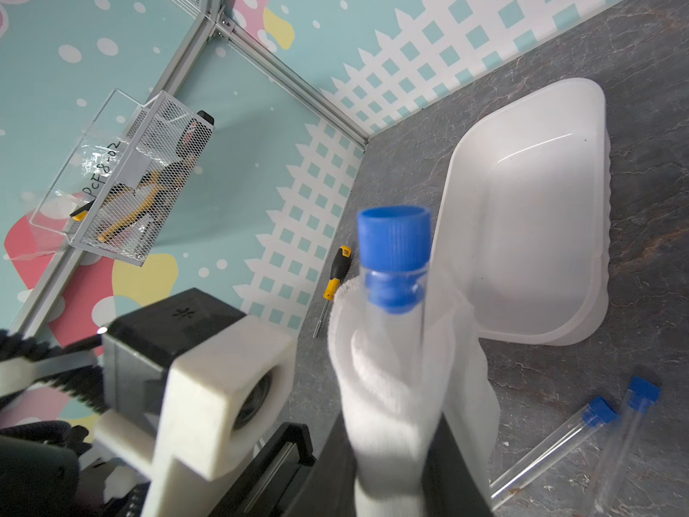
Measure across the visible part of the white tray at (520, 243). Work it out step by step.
True size ≈ 16.9 cm
Edge pixels: (440, 209), (608, 212)
Apparent size = √((608 - 440)² + (212 - 209)²) = 168 px
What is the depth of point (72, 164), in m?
0.467
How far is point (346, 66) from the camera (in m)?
0.657
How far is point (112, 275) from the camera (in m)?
0.530
